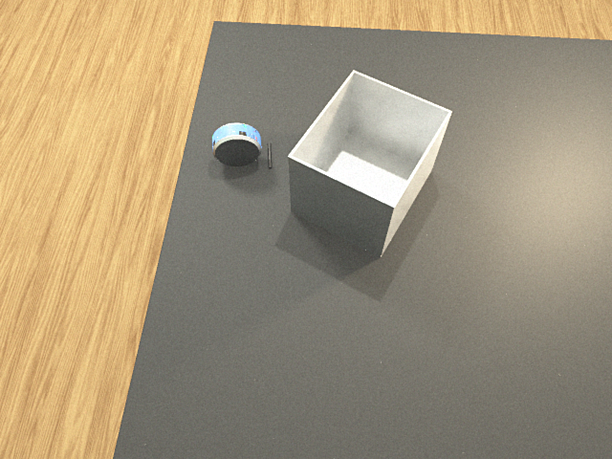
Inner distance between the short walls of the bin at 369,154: 8 in
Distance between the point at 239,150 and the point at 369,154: 9 in
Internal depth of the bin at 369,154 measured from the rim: 6 in
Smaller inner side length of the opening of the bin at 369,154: 7 in
